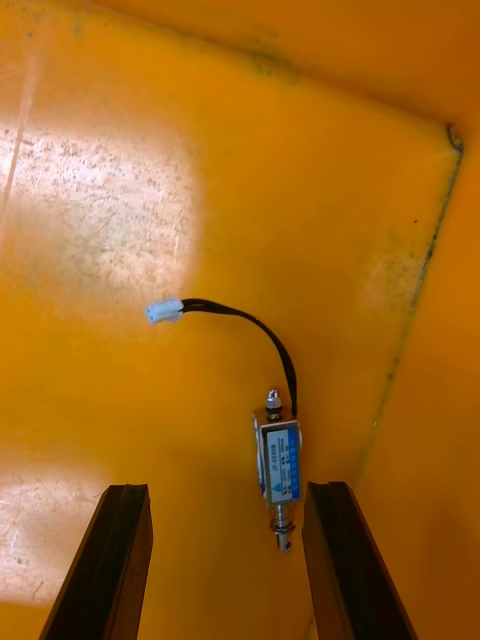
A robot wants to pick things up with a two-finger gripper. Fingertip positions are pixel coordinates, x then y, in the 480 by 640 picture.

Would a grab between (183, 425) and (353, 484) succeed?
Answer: No

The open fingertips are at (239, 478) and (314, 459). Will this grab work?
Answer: Yes

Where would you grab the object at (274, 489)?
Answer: [[228, 479], [322, 468]]

